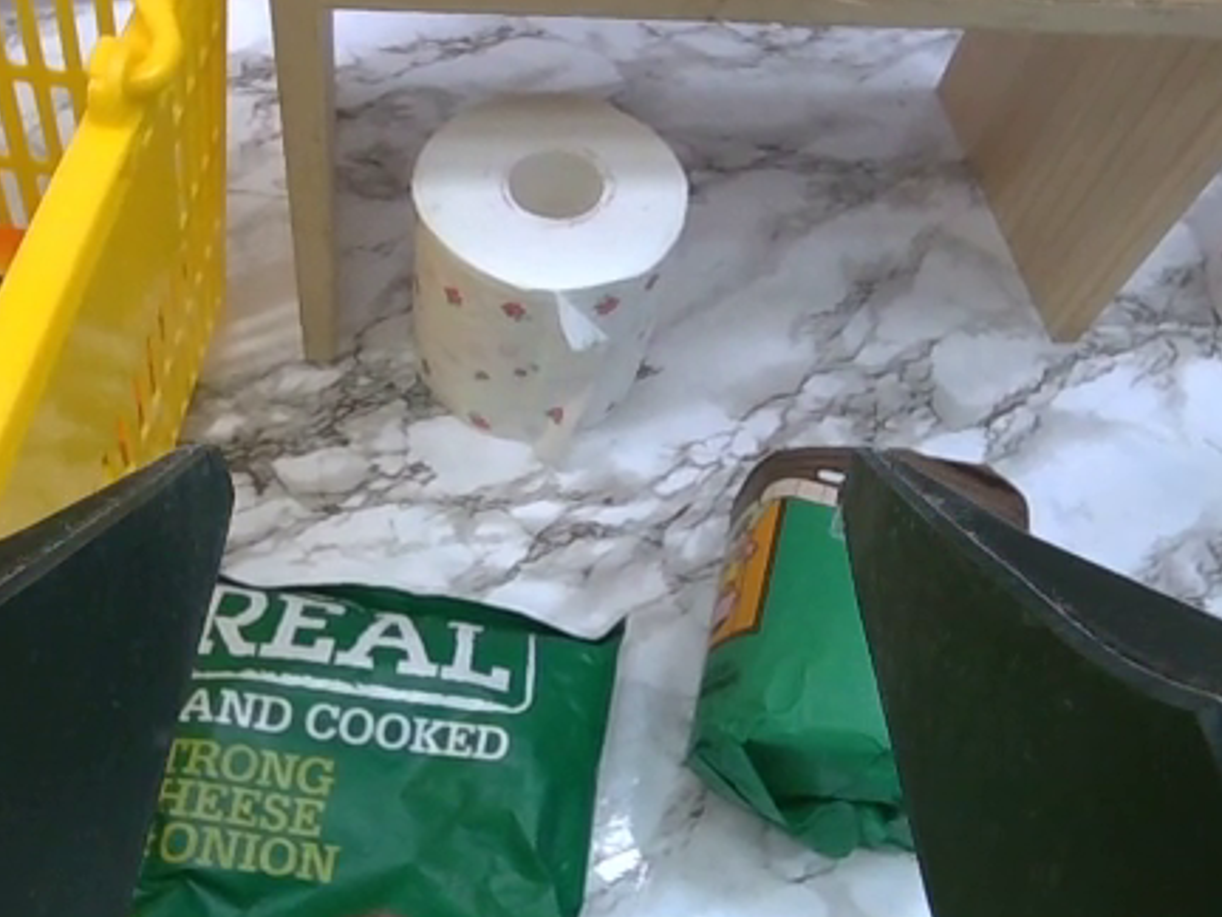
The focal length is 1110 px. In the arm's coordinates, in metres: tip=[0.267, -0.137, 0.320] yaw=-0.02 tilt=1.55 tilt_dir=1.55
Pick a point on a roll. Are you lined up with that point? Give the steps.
Roll: at (550, 196)
Spot straight below the gripper: (442, 907)
Gap right in the image ≈ 0.022 m
Gap up in the image ≈ 0.252 m
Image right, in the arm's axes = (cos(yaw), sin(yaw)) = (cos(-0.02), sin(-0.02)) = (1.000, -0.020)
Image up, in the arm's axes = (-sin(yaw), cos(yaw)) = (0.020, 1.000)
Move = gap right * image right + gap up * image up = 0.022 * (1.000, -0.020) + 0.252 * (0.020, 1.000) = (0.027, 0.252) m
Goal = tip + move = (0.267, -0.137) + (0.027, 0.252) = (0.294, 0.115) m
Distance to move = sqrt(0.027^2 + 0.252^2) = 0.253 m
Lined up (within 0.02 m)? 0.253 >= 0.02, so no
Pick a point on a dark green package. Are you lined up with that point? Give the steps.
Dark green package: at (380, 799)
Spot straight below the gripper: (442, 907)
Gap right in the image ≈ -0.024 m
Gap up in the image ≈ 0.033 m
Image right, in the arm's axes = (cos(yaw), sin(yaw)) = (cos(-0.02), sin(-0.02)) = (1.000, -0.020)
Image up, in the arm's axes = (-sin(yaw), cos(yaw)) = (0.020, 1.000)
Move = gap right * image right + gap up * image up = -0.024 * (1.000, -0.020) + 0.033 * (0.020, 1.000) = (-0.023, 0.033) m
Goal = tip + move = (0.267, -0.137) + (-0.023, 0.033) = (0.244, -0.104) m
Distance to move = sqrt((-0.023)^2 + 0.033^2) = 0.040 m
Lined up (within 0.02 m)? 0.040 >= 0.02, so no
